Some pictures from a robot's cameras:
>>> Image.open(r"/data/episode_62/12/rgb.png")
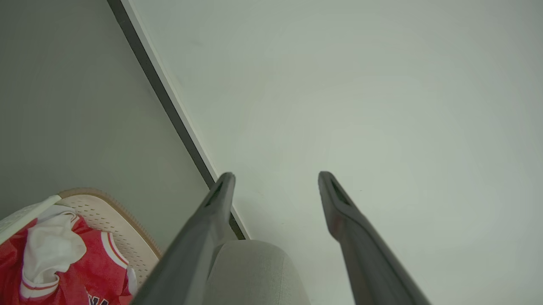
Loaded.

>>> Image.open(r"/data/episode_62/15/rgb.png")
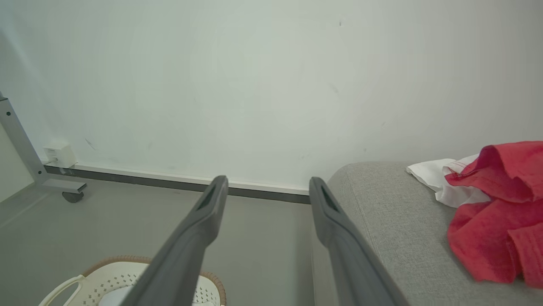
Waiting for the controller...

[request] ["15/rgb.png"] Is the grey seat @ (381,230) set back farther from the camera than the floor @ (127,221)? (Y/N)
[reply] N
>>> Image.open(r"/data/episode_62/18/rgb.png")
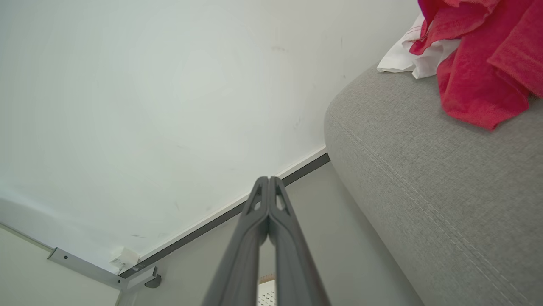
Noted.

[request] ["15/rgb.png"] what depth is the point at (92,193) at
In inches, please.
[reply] roughly 32.2 inches
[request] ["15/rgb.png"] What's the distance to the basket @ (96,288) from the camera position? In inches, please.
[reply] roughly 16.0 inches
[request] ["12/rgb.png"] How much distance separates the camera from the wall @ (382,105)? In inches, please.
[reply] roughly 23.4 inches
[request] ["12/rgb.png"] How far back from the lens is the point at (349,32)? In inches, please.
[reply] roughly 20.0 inches
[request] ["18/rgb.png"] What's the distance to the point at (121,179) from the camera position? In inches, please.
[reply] roughly 29.1 inches
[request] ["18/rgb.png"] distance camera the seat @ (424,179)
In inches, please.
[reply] roughly 8.1 inches
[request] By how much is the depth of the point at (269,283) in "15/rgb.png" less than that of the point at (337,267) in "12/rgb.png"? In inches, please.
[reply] 19.9 inches
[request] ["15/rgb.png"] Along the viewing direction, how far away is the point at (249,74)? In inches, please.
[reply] roughly 23.7 inches
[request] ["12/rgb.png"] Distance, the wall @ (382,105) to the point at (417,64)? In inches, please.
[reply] roughly 5.1 inches
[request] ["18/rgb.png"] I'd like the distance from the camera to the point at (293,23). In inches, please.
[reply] roughly 21.1 inches
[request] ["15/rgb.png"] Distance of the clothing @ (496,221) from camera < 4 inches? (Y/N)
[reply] N
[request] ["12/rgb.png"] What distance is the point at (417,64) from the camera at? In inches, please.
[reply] roughly 20.6 inches
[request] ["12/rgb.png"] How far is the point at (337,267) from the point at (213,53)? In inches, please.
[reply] roughly 43.6 inches
